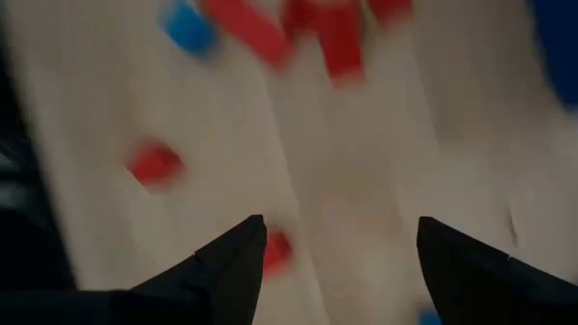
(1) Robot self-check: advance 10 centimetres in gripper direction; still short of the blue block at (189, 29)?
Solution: Yes.
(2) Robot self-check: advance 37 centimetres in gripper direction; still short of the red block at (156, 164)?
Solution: No.
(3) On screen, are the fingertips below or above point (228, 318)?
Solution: Above.
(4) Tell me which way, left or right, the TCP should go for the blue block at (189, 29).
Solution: Left.
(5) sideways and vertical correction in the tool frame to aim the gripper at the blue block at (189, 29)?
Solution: 0.112 metres left, 0.078 metres up.
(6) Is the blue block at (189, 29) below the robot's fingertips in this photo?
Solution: No.
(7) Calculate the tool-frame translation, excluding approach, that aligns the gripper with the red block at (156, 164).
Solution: 0.145 metres left, 0.031 metres down.
